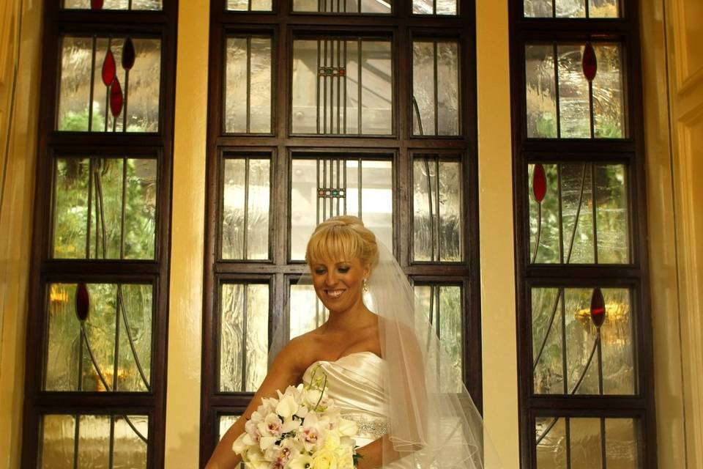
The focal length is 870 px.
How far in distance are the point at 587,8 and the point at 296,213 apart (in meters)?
1.81

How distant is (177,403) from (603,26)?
2.77m

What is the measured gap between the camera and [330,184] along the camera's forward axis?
4.24m

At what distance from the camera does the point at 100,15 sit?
4.27 meters

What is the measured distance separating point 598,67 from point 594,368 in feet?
4.94

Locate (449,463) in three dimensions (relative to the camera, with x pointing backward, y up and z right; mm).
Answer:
(-3045, -804, 346)

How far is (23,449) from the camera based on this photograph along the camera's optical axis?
395 centimetres

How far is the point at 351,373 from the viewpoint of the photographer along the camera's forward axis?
321 centimetres

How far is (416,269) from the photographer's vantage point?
414 centimetres

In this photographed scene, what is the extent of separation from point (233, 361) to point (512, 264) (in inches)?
54.9

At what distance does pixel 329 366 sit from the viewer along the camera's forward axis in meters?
3.24

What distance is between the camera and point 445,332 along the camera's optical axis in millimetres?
4145

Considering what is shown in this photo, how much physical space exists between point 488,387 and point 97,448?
71.9 inches

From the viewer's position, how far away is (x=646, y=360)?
4082 millimetres

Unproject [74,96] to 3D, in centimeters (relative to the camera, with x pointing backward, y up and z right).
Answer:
(-427, 68, -137)

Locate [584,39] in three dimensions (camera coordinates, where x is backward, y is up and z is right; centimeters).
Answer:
(-437, 98, 118)

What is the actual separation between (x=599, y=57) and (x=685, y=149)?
77cm

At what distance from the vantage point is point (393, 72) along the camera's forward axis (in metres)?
4.31
